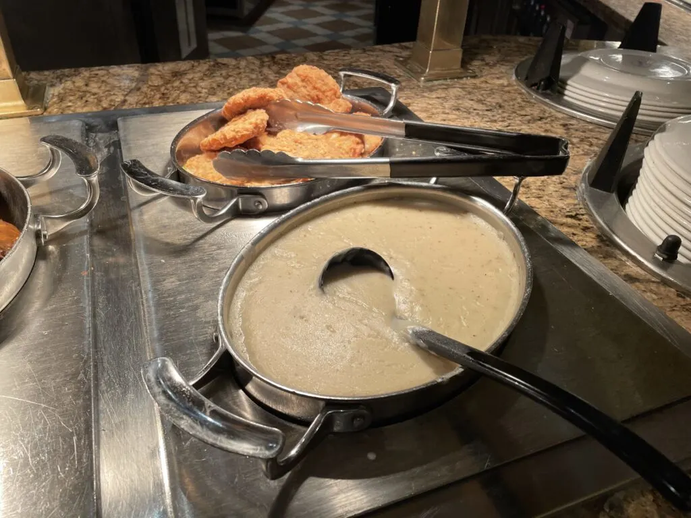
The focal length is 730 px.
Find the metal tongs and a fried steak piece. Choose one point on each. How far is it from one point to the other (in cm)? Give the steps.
Metal tongs: at (451, 163), depth ~ 62.0 cm
Fried steak piece: at (311, 144), depth ~ 69.9 cm
Difference in the image plane ~ 12.6 cm
Depth difference = 69.9 - 62.0 = 7.9 cm
Distance = sqrt(difference in the image plane**2 + depth difference**2) = sqrt(12.6**2 + 7.9**2) = 14.9 cm
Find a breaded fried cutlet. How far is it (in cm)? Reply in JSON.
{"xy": [213, 175], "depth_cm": 67.3}
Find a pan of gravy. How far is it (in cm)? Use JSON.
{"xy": [359, 308], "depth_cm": 53.0}
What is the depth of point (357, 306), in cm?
53.1
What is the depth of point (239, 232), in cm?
63.7
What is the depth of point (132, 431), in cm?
48.7
